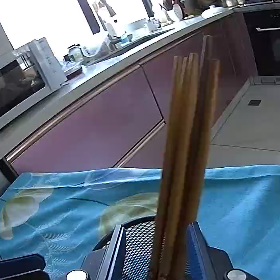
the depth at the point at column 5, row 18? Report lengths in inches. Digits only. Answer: 47.5
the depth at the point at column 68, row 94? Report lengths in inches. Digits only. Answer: 34.1
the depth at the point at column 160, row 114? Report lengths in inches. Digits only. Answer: 48.6
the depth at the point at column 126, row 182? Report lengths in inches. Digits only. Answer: 14.6
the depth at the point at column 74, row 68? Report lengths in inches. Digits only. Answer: 49.6
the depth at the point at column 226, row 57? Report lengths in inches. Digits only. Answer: 73.0
